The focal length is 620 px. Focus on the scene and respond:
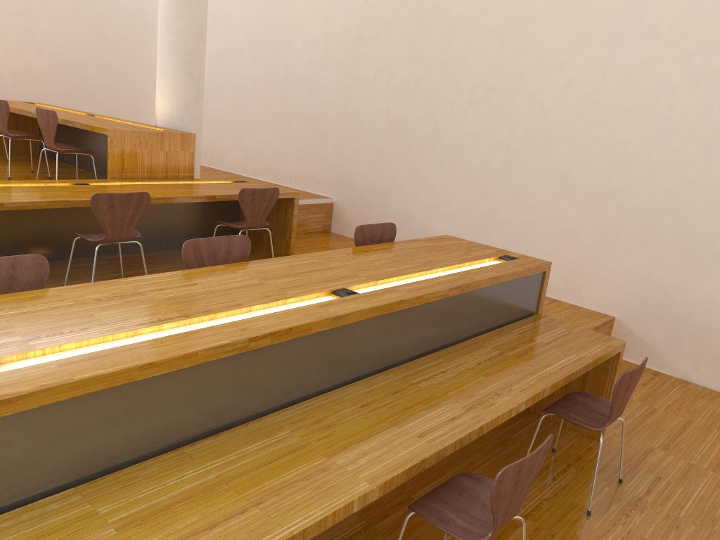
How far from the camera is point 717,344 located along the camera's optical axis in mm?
4445

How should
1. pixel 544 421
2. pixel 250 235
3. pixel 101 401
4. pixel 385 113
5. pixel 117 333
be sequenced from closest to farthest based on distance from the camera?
pixel 101 401, pixel 117 333, pixel 544 421, pixel 250 235, pixel 385 113

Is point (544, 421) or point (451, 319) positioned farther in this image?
point (544, 421)

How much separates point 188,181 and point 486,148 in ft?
8.46

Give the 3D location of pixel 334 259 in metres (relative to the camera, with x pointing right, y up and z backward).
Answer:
(-0.13, 0.05, -3.16)

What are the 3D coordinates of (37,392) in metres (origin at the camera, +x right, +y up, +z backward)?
(-0.80, -0.30, -1.54)

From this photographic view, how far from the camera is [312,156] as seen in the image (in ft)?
22.7

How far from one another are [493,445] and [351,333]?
1.37m

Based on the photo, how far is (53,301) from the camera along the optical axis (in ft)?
7.02

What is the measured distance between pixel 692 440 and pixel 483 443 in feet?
4.38

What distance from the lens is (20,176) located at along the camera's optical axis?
5.87m

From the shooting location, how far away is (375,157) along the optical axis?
632 cm

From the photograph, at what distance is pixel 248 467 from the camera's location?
186 centimetres

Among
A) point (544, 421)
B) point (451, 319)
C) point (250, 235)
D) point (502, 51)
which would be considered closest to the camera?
point (451, 319)

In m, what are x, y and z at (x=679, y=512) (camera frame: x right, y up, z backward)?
(1.51, -1.15, -2.96)

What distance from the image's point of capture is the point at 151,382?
1.80 m

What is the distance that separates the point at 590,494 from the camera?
2.84 meters

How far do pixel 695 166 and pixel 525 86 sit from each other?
148 cm

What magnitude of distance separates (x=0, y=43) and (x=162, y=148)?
12.2ft

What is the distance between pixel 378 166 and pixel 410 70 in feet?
3.21

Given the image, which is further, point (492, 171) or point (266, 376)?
point (492, 171)

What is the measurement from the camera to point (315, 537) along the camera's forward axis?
2495mm

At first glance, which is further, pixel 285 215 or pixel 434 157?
pixel 434 157
